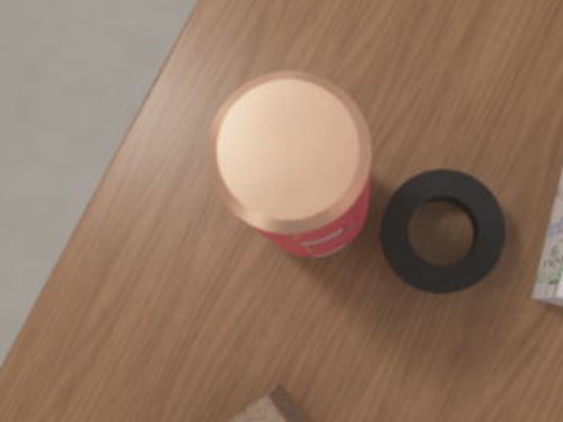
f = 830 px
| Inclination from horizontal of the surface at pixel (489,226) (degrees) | 0 |
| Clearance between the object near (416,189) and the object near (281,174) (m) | 0.008 |
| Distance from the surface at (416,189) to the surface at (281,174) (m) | 0.126 |
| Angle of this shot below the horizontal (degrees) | 81 |
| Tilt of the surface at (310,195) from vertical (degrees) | 90 |
